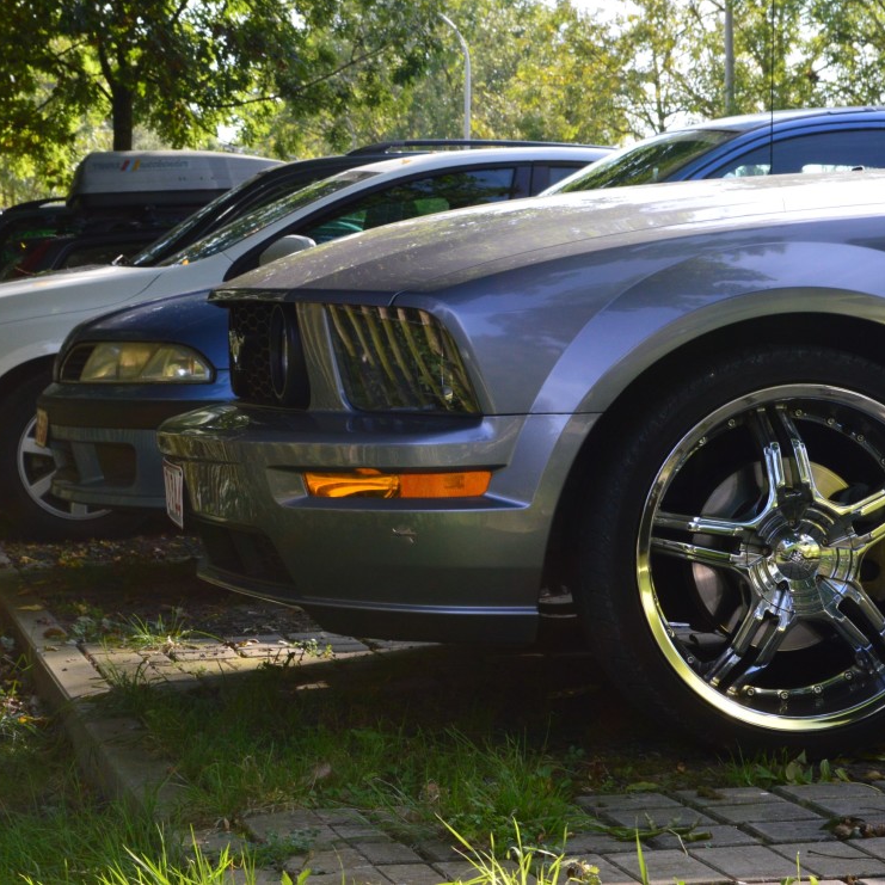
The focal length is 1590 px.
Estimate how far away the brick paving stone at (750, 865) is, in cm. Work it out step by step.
Edge pixels: (697, 858), (793, 862)
Physical size ≈ 17.1 cm
Size in pixels = sqrt((793 - 697)^2 + (862 - 858)^2) = 96 px
Distance = focal length * physical size / size in pixels = 1590 * 17.1 / 96 = 283.2 cm
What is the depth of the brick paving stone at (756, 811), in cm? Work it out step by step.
Edge pixels: (704, 811), (804, 807)
Physical size ≈ 20.1 cm
Size in pixels = sqrt((804 - 704)^2 + (811 - 807)^2) = 100 px
Distance = focal length * physical size / size in pixels = 1590 * 20.1 / 100 = 319.6 cm
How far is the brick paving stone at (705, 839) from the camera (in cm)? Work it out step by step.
Edge pixels: (646, 842), (753, 836)
Physical size ≈ 20.2 cm
Size in pixels = sqrt((753 - 646)^2 + (842 - 836)^2) = 107 px
Distance = focal length * physical size / size in pixels = 1590 * 20.2 / 107 = 300.2 cm
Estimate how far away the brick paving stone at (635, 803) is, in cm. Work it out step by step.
Edge pixels: (581, 804), (677, 801)
Physical size ≈ 19.8 cm
Size in pixels = sqrt((677 - 581)^2 + (804 - 801)^2) = 96 px
Distance = focal length * physical size / size in pixels = 1590 * 19.8 / 96 = 327.9 cm
